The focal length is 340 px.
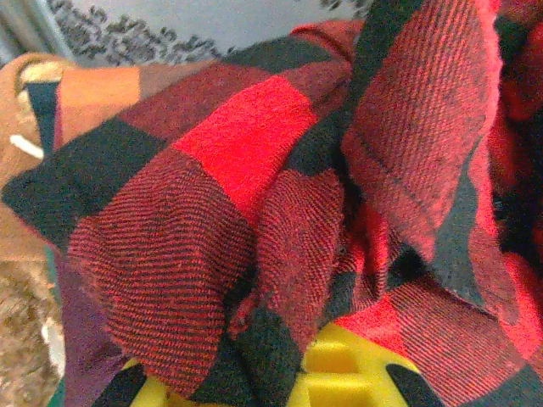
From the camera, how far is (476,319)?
0.243 ft

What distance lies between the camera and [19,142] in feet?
0.79

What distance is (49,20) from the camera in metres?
0.29

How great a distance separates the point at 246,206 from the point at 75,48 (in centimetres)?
35.1

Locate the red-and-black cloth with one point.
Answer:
[255,195]

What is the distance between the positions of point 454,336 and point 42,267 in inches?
10.37

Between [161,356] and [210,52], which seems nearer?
[161,356]

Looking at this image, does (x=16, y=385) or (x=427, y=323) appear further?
(x=16, y=385)

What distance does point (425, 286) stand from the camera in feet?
0.24

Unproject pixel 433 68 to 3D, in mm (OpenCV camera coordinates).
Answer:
(27, -22, 54)

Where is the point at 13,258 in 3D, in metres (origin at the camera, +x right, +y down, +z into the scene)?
(-0.167, 0.034, 0.218)

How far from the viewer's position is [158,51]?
31.1 centimetres

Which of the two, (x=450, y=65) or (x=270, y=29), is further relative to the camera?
(x=270, y=29)

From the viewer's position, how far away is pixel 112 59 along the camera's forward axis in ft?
1.09

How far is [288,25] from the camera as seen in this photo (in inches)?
10.19

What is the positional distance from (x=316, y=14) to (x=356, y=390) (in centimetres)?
25.6

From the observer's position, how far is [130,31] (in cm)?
29.4
